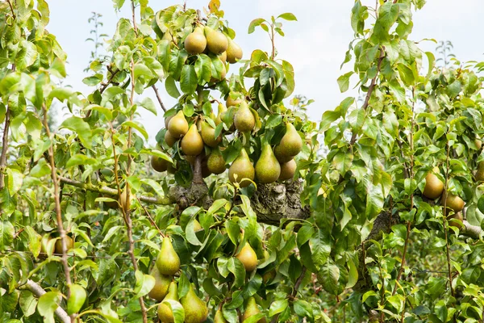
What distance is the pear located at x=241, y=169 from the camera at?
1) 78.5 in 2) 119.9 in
1) 78.5 in
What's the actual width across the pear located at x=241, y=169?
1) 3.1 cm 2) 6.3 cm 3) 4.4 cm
2) 6.3 cm
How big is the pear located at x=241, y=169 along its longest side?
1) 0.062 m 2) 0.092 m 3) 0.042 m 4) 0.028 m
2) 0.092 m
